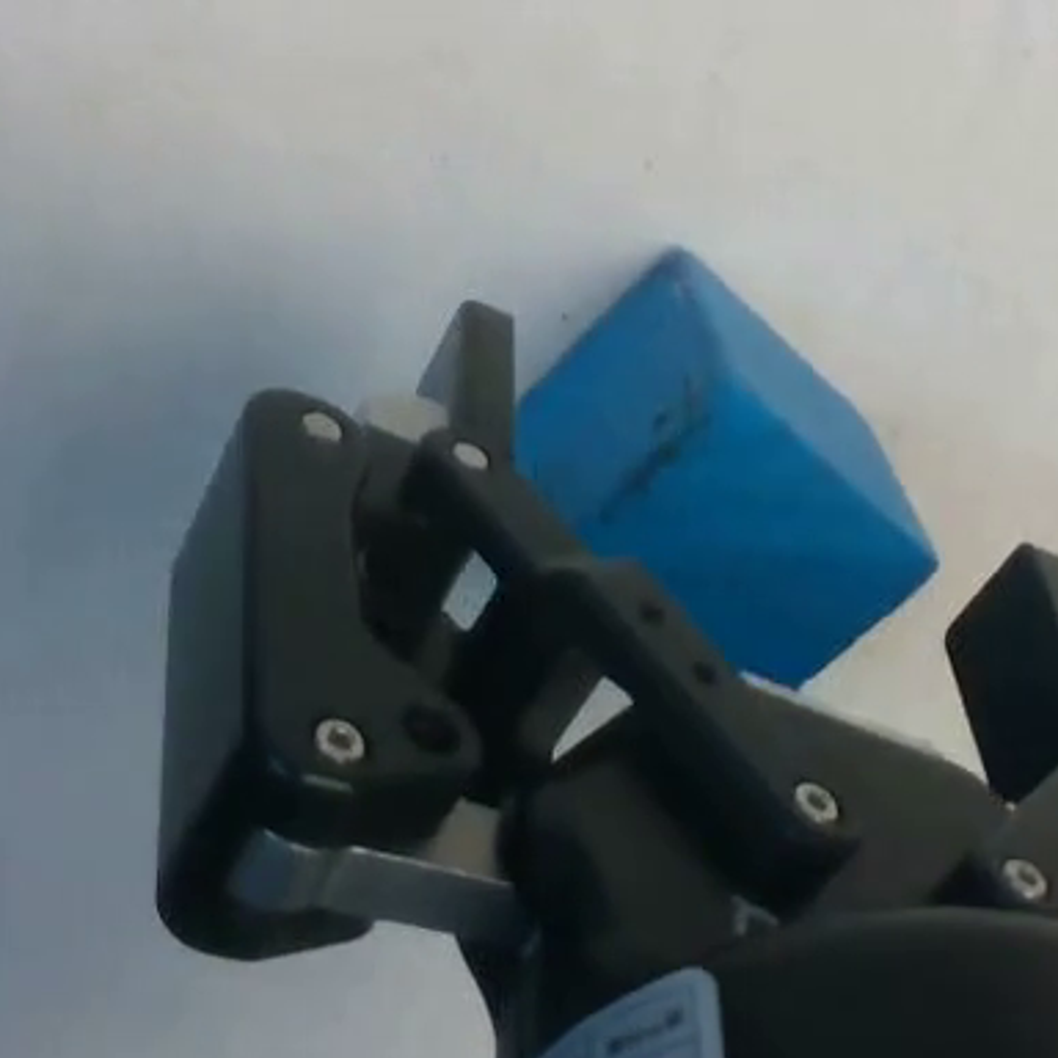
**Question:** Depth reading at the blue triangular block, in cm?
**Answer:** Roughly 24.3 cm.

